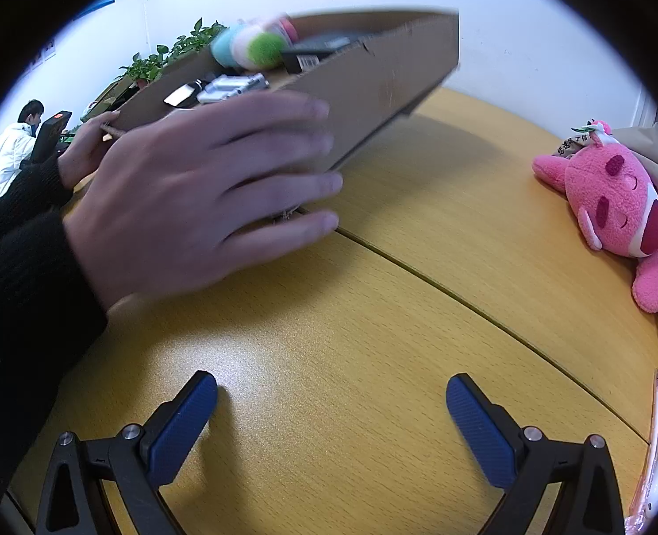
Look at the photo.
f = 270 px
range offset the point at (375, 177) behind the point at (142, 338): 0.10 m.
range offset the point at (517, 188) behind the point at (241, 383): 0.12 m.
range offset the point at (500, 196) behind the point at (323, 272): 0.06 m.
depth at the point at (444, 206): 0.19 m.
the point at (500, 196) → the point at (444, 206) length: 0.08 m.
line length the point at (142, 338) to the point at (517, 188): 0.34 m.
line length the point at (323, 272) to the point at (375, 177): 0.11 m.
